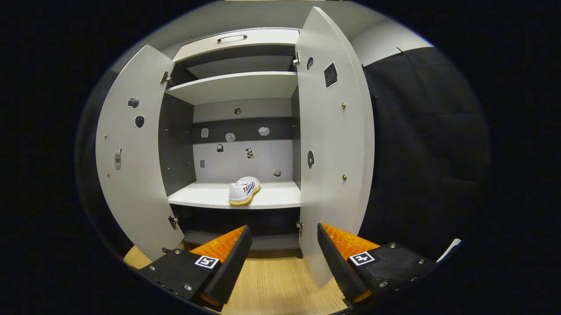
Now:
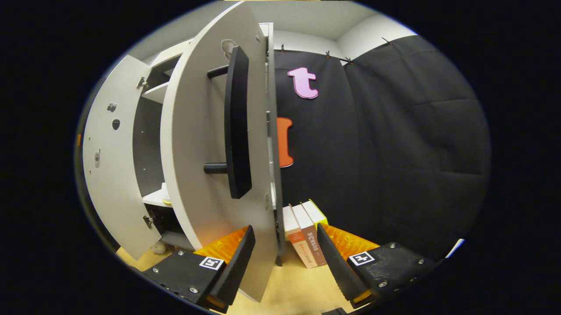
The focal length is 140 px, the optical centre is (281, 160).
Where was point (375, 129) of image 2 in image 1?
[384, 135]
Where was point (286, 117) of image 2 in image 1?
hidden
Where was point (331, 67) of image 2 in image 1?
hidden
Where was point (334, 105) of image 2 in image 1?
hidden
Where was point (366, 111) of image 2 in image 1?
[376, 118]
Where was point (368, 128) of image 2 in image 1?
[377, 134]
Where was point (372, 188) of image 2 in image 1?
[378, 189]
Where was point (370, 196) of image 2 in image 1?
[376, 196]
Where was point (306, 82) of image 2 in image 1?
hidden
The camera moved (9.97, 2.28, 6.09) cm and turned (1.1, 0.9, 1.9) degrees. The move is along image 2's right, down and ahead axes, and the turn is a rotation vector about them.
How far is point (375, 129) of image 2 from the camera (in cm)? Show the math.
Same point in image 1: (384, 135)
Lens distortion: too large to triangulate
Depth ≈ 76.1 cm
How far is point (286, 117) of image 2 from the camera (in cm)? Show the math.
Same point in image 1: hidden, so can't triangulate
Depth ≈ 82.2 cm
